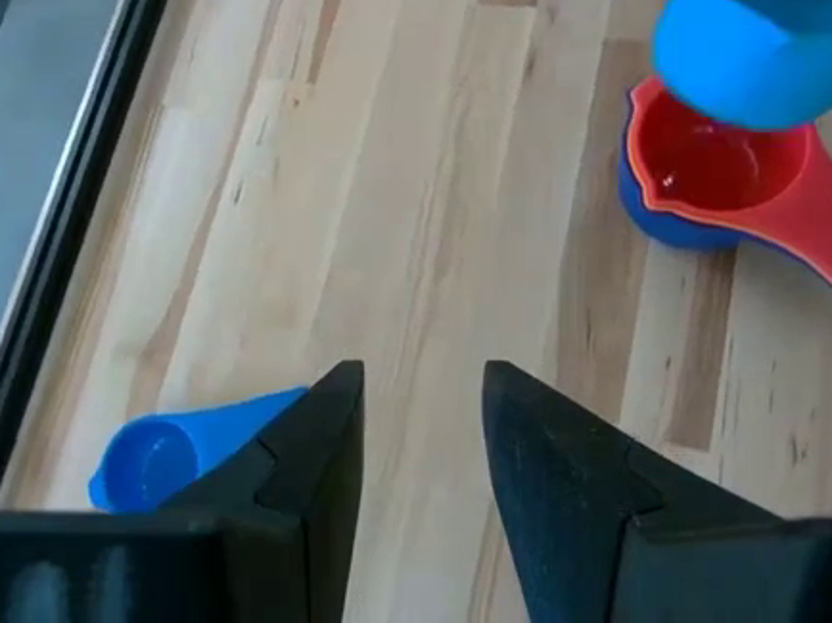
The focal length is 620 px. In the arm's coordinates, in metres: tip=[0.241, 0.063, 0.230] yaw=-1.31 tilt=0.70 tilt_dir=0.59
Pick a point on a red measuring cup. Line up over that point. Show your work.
Red measuring cup: pixel (748, 183)
Where the gripper would land: (516, 450)
Error right in the picture ≈ 0.123 m
Error up in the picture ≈ 0.124 m
Picture right, in the arm's axes = (cos(yaw), sin(yaw)) = (cos(-1.31), sin(-1.31)) = (0.258, -0.966)
Picture up, in the arm's axes = (-sin(yaw), cos(yaw)) = (0.966, 0.258)
Move = error right * picture right + error up * picture up = 0.123 * (0.258, -0.966) + 0.124 * (0.966, 0.258) = (0.152, -0.087) m
New position = tip + move = (0.241, 0.063) + (0.152, -0.087) = (0.393, -0.024) m
Distance to move = sqrt(0.152^2 + (-0.087)^2) = 0.175 m
Lined up before the move (within 0.02 m)? 0.175 >= 0.02, so no
